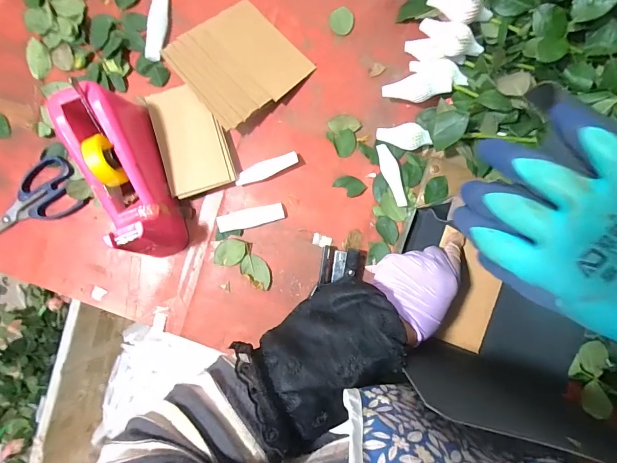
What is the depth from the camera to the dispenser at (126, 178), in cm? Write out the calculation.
Opposite edges: (83, 81), (162, 257)
Actual span across the line of sight ≈ 23.9 cm
Apparent span = sqrt((162 - 83)^2 + (257 - 81)^2) = 193 px
Focal length ≈ 350 px
Depth = focal length * actual span / apparent span = 350 * 23.9 / 193 = 43.3 cm
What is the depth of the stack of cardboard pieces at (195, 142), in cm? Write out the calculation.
Opposite edges: (174, 87), (206, 191)
Actual span across the line of sight ≈ 14.5 cm
Apparent span = sqrt((206 - 174)^2 + (191 - 87)^2) = 109 px
Depth = focal length * actual span / apparent span = 350 * 14.5 / 109 = 46.6 cm
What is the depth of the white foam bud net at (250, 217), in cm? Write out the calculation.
Opposite edges: (216, 225), (284, 211)
Actual span across the line of sight ≈ 9.3 cm
Apparent span = sqrt((284 - 216)^2 + (225 - 211)^2) = 69 px
Depth = focal length * actual span / apparent span = 350 * 9.3 / 69 = 47.2 cm
